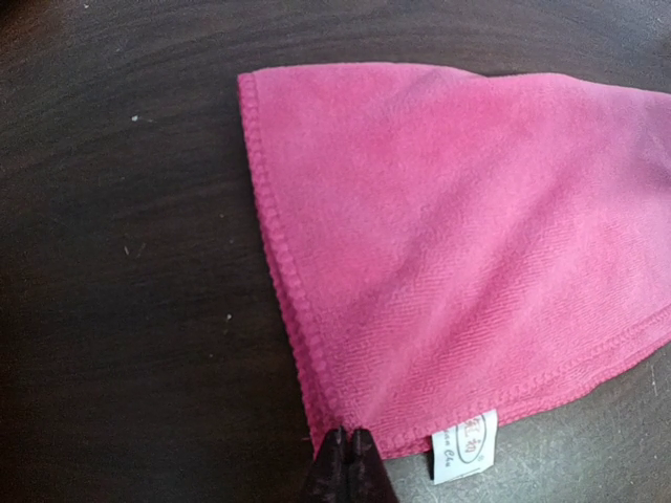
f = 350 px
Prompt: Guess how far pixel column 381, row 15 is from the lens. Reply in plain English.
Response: In this image, the depth of pixel column 381, row 15 is roughly 0.146m.

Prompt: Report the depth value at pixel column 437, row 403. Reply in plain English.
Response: The z-distance from the camera to pixel column 437, row 403 is 0.105m.

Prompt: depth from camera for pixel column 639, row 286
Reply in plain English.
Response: Pixel column 639, row 286 sits 0.126m from the camera.

